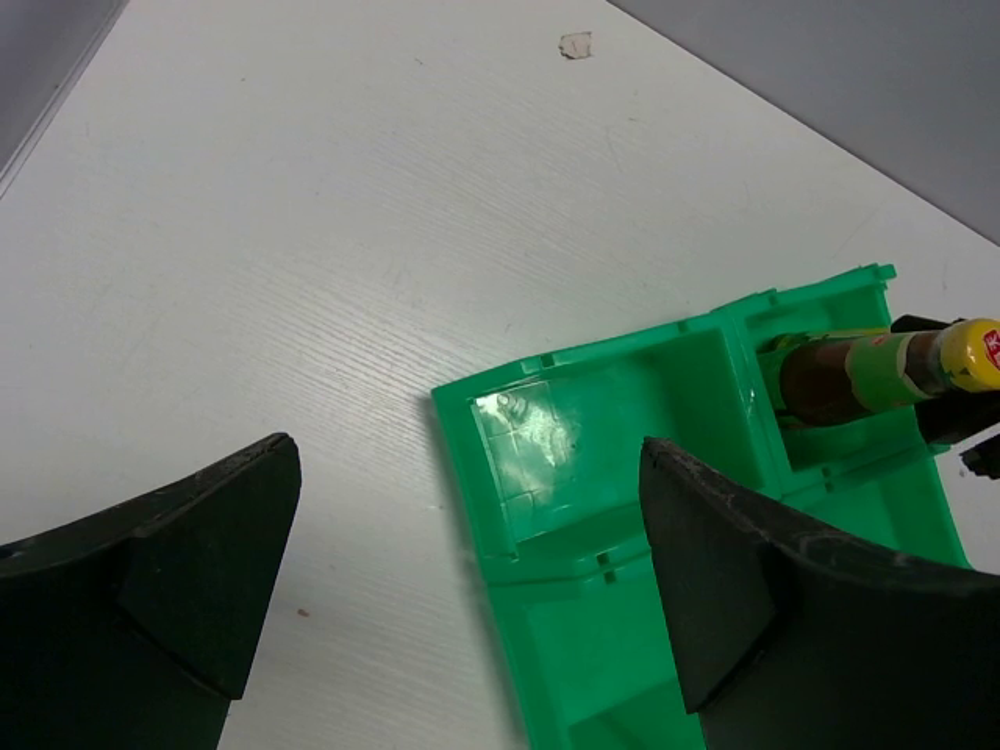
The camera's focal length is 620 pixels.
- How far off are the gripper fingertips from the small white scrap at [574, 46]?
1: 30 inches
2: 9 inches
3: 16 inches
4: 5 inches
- 3: 16 inches
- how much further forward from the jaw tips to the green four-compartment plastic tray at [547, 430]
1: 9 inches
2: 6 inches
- 2: 6 inches
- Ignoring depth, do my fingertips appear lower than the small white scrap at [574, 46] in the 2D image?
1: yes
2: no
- 1: yes
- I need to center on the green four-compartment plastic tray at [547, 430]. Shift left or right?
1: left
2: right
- 2: right
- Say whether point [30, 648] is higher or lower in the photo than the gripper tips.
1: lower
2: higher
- 1: lower
